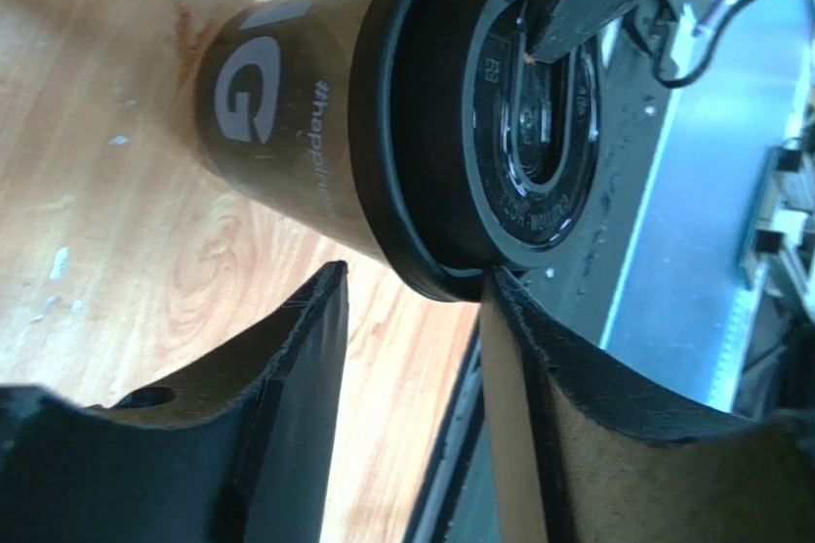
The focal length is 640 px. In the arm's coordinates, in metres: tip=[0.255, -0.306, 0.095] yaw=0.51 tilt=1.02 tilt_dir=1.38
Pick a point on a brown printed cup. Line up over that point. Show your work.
Brown printed cup: at (295, 118)
Where the gripper would land: (410, 285)
Error right in the image ≈ -0.017 m
Error up in the image ≈ 0.038 m
Image right, in the arm's axes = (cos(yaw), sin(yaw)) = (cos(0.51), sin(0.51)) = (0.873, 0.488)
Image up, in the arm's axes = (-sin(yaw), cos(yaw)) = (-0.488, 0.873)
Move = error right × image right + error up × image up = -0.017 × (0.873, 0.488) + 0.038 × (-0.488, 0.873) = (-0.033, 0.025) m
Goal = tip + move = (0.255, -0.306) + (-0.033, 0.025) = (0.222, -0.281) m
Length of the move = √((-0.033)² + 0.025²) = 0.041 m
Lined up before moving (within 0.02 m)? 0.041 ≥ 0.02, so no
